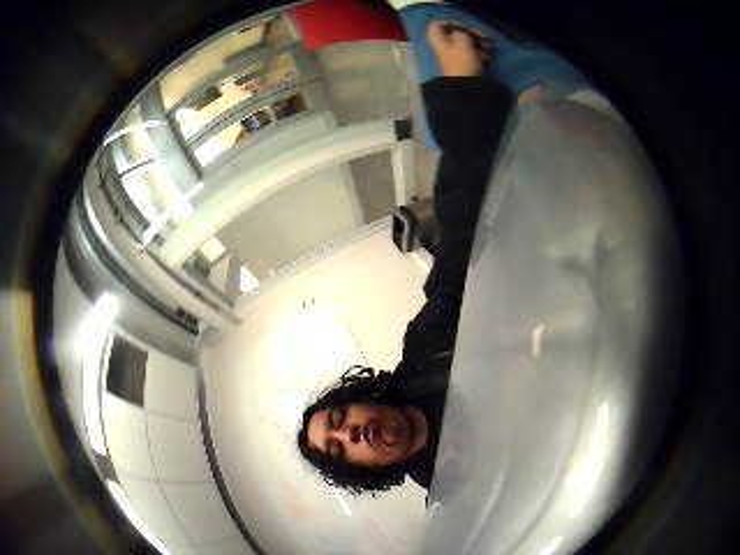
I'm trying to tell which is farther from the camera, the spot at (237, 403) or the spot at (262, 456). Tell me briefly.
=> Farther: the spot at (237, 403)
Report the depth value at the spot at (248, 375). Give it in inches. Answer in a sentence.
=> It's about 51.3 inches away.
How much distance separates the camera from the spot at (243, 415) (inches)? Tell me briefly.
=> Estimated at 45.3 inches.
Which lies at the greater depth: the spot at (253, 442) or the spot at (232, 387)? Tell me briefly.
=> Probably the spot at (232, 387).
How far off is the spot at (237, 338) from whoever took this picture (inches)? Tell me briefly.
=> Around 58.5 inches.
How far would I have to move to get from the spot at (243, 415) to the spot at (253, 442) in a straight line (inches)? Tell me briefly.
=> roughly 9.7 inches
